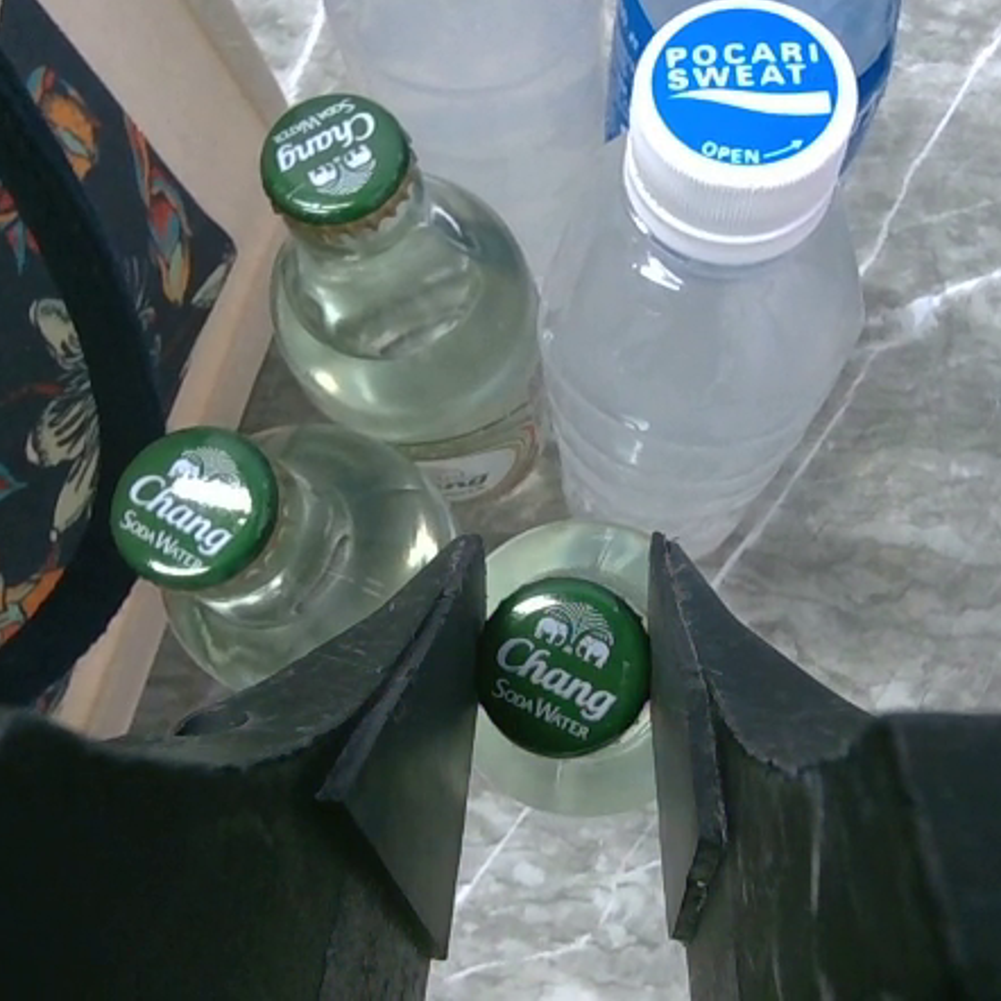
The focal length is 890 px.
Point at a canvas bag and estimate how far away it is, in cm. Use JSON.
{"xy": [118, 100], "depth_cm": 22.2}
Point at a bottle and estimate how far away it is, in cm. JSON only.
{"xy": [279, 535], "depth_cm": 14.7}
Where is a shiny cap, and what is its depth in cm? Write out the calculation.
Location: (562, 648)
Edge pixels: (563, 578), (563, 757)
Apparent size = 757 − 578 = 179 px
True size ≈ 2.3 cm
Depth = focal length × true size ÷ apparent size = 890 × 2.3 ÷ 179 = 11.4 cm
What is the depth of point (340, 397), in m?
0.205
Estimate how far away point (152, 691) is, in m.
0.295
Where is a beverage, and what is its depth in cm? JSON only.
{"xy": [703, 304], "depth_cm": 14.3}
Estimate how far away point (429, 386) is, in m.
0.204
